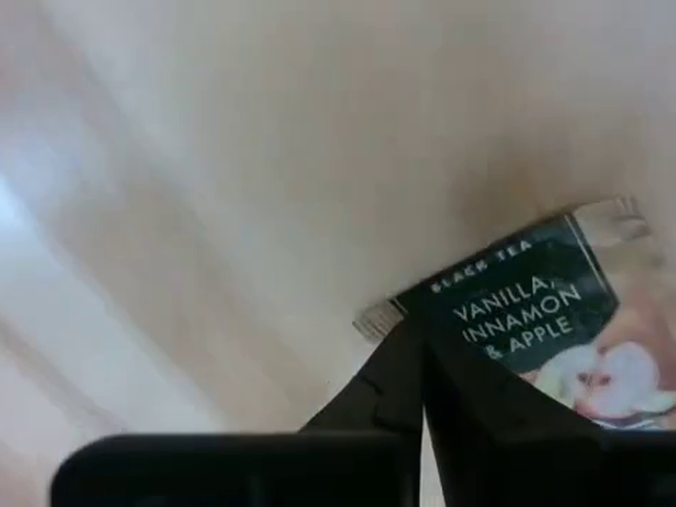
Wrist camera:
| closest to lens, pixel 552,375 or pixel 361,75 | pixel 361,75 |
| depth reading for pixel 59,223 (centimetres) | 11.6 |
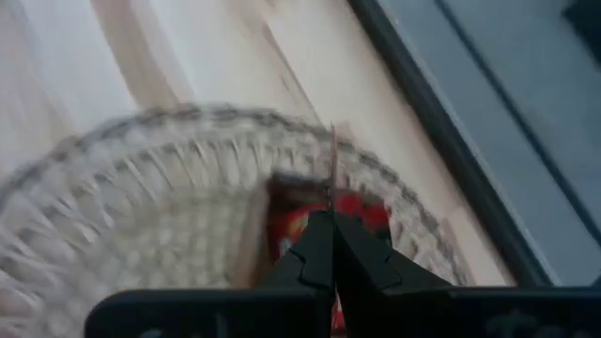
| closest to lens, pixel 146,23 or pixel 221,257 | pixel 221,257 |
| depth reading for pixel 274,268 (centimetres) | 6.6 |
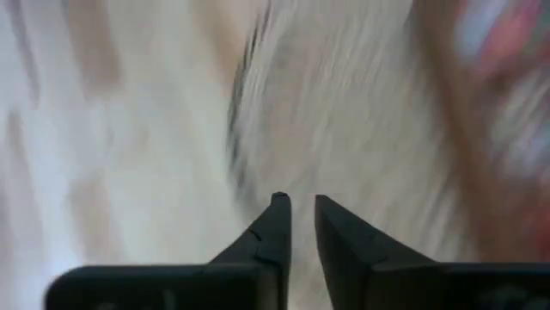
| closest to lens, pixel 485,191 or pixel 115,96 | pixel 485,191 |
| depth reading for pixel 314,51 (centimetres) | 25.6 |
